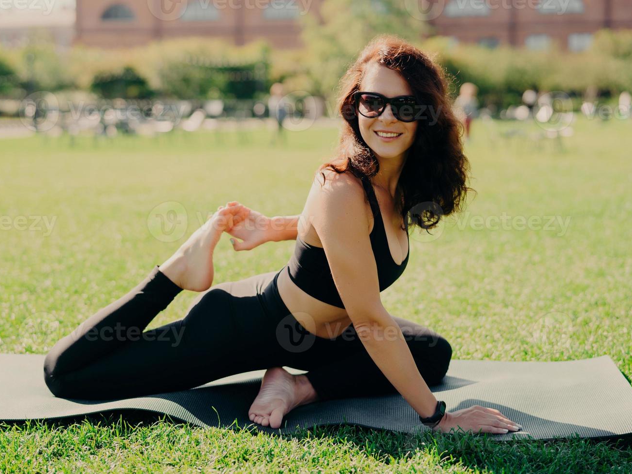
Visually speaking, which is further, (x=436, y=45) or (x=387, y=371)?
(x=436, y=45)

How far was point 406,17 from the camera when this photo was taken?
37.4 metres

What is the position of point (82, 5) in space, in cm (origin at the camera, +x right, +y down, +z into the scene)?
(-1593, -1585, 4546)

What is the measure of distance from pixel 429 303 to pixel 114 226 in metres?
3.63

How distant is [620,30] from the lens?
42731 millimetres

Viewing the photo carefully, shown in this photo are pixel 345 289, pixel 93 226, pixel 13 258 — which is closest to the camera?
pixel 345 289

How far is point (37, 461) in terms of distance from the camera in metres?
2.20

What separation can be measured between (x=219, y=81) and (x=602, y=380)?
1252 inches

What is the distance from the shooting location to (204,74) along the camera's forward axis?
3204 centimetres

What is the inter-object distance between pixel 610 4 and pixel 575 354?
46413mm

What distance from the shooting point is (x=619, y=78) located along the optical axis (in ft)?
110

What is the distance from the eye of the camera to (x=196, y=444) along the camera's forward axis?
231 cm

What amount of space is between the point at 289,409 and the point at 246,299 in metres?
0.45

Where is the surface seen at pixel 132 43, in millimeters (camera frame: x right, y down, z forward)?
(-12672, -13365, 45922)

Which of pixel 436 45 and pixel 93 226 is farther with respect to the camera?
pixel 436 45

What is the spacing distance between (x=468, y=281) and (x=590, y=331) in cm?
123

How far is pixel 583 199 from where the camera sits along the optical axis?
319 inches

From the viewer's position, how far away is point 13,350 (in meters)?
3.38

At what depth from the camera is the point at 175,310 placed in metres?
4.16

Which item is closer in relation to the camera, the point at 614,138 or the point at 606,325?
the point at 606,325

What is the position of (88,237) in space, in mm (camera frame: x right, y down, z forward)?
(-2098, 2, 6137)

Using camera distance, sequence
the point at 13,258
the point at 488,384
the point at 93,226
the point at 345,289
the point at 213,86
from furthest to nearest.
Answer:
the point at 213,86 → the point at 93,226 → the point at 13,258 → the point at 488,384 → the point at 345,289

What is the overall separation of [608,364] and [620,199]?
5.64 m
